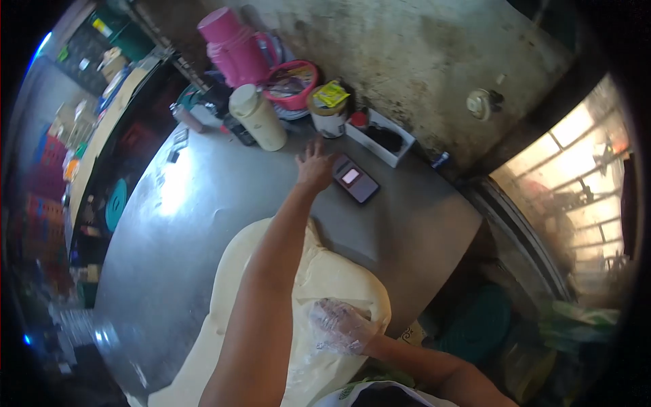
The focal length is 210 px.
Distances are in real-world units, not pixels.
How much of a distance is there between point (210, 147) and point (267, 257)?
0.58 meters

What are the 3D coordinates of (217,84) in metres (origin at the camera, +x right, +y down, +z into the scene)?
(-0.429, -0.515, 0.692)

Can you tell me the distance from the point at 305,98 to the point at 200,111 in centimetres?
48.2

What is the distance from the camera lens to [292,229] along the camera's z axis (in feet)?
1.19

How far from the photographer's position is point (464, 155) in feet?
1.35

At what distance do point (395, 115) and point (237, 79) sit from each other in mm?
467

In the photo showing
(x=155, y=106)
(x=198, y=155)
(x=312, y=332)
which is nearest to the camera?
(x=312, y=332)

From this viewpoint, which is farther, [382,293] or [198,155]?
[198,155]

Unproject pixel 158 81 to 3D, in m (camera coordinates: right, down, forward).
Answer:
(-1.426, -1.111, 1.170)

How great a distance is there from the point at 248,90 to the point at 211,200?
0.38m

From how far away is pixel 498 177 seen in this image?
0.40 m

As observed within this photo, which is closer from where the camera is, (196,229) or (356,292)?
(356,292)

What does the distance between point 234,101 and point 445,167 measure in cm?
58.0

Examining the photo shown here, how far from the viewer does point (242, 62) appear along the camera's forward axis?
44.8 centimetres

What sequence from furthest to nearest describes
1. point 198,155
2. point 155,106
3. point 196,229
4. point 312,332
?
point 155,106 → point 198,155 → point 196,229 → point 312,332

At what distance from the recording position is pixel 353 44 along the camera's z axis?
1.195ft

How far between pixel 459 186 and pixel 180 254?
0.93 meters

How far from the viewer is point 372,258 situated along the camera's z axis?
50.4 cm

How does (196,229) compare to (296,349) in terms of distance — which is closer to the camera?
(296,349)

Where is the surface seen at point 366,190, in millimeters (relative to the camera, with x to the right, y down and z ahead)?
(125, -43, 548)

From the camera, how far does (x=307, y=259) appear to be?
0.52 meters

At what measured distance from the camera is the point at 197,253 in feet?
1.94

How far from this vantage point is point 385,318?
0.44 metres
